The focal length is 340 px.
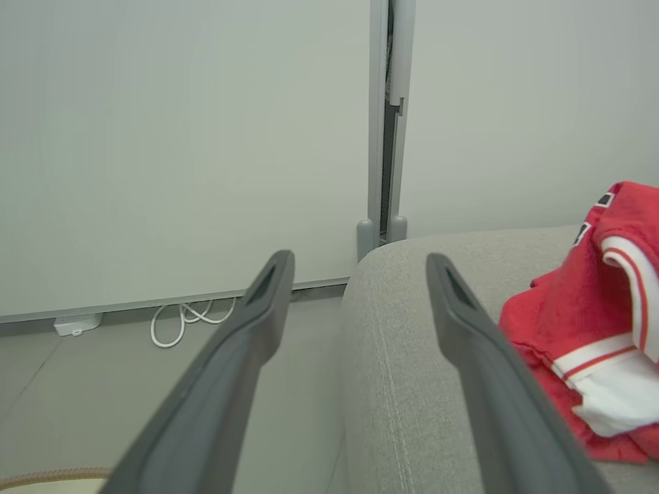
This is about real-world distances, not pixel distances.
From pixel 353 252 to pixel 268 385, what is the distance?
346 millimetres

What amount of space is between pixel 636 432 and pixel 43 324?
1153 millimetres

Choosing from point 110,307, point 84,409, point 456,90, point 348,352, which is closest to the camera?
point 348,352

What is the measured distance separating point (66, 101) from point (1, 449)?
62.8cm

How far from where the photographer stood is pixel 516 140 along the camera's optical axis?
2.228 feet

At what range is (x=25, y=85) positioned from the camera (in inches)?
22.23

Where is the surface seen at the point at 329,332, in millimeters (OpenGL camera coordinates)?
(-1, -205, -808)

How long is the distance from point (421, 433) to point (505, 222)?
690 millimetres

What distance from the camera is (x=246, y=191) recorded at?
0.703m

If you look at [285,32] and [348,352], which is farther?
[285,32]

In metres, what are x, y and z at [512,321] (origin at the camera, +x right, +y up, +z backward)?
(0.151, -0.062, -0.263)

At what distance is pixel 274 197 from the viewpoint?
2.348 feet

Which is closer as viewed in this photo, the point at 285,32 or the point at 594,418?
the point at 594,418

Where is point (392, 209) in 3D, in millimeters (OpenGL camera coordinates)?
(145, 86, -762)

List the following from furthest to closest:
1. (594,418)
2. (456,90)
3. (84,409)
(84,409) > (456,90) > (594,418)

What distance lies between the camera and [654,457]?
0.193 m

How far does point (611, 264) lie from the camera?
19.6 cm

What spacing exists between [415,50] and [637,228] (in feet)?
1.700

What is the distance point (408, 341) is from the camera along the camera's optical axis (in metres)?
0.330

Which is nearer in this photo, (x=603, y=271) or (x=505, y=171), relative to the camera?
(x=603, y=271)

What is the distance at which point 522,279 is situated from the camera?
368 millimetres

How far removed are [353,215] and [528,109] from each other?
42.7cm

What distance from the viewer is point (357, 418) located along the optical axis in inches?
13.06
